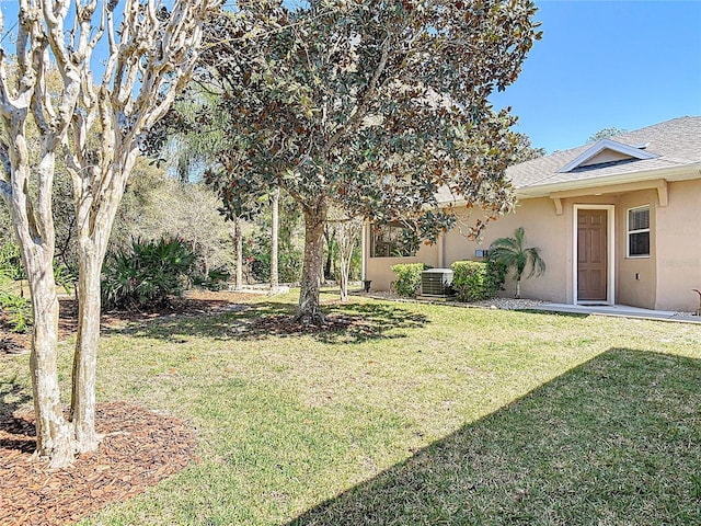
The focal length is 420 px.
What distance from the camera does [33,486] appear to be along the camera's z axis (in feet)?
8.23

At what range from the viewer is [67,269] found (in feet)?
29.6

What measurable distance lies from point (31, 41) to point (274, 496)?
3.13 metres

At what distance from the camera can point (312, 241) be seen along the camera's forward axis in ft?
26.8

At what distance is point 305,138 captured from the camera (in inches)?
269

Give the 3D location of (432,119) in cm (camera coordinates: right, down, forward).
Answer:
(136, -239, 711)

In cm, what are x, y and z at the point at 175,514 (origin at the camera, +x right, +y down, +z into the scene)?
(-97, 139, 235)

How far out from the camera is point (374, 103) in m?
7.17

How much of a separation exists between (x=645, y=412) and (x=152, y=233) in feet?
48.5

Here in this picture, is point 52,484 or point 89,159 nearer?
point 52,484

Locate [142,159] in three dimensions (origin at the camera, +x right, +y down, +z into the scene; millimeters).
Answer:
(-6802, -3392, 13922)

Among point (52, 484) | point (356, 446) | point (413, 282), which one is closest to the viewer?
point (52, 484)

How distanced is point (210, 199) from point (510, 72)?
12133mm

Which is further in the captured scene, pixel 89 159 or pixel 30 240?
pixel 89 159

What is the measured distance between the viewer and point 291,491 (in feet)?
8.48

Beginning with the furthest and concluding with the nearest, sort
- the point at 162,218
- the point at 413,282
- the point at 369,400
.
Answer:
the point at 162,218 > the point at 413,282 > the point at 369,400

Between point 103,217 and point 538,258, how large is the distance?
1046cm

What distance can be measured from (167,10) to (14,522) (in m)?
7.57

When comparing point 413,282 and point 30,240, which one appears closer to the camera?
point 30,240

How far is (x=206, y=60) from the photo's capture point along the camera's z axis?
7.29m

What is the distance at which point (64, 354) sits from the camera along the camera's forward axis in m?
5.70

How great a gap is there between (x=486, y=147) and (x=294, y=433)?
5218 mm

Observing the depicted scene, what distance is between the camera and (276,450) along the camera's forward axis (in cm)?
308
